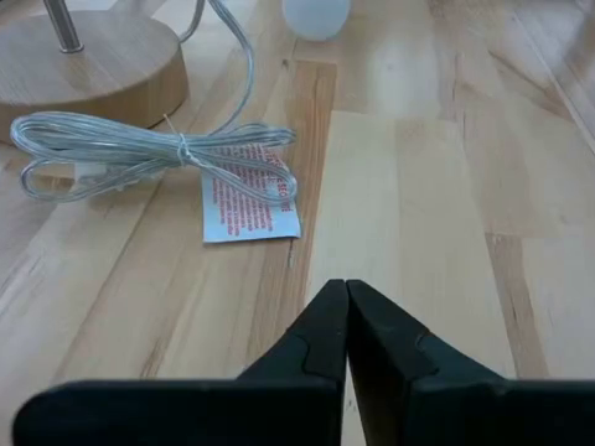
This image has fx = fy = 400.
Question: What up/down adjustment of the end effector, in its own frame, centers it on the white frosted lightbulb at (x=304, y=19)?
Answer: up by 4.1 in

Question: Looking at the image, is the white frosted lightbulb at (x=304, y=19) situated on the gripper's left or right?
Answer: left

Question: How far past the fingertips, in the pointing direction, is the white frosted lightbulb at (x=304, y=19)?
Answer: 10.9 in

